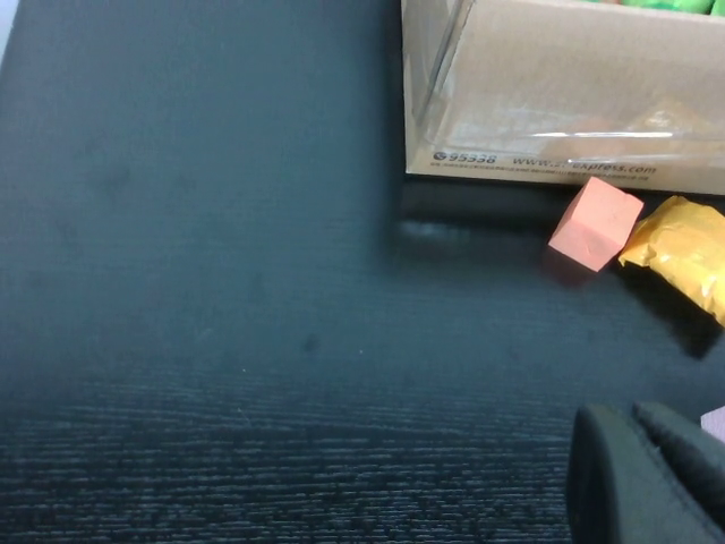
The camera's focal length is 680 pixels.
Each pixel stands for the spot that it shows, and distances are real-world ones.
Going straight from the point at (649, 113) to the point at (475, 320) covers 6 inches.
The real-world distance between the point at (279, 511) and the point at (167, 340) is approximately 4 inches.
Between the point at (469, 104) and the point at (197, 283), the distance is 7 inches.
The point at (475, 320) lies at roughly 17 inches from the camera.
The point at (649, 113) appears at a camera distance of 15 inches.
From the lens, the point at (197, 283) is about 16 inches away.
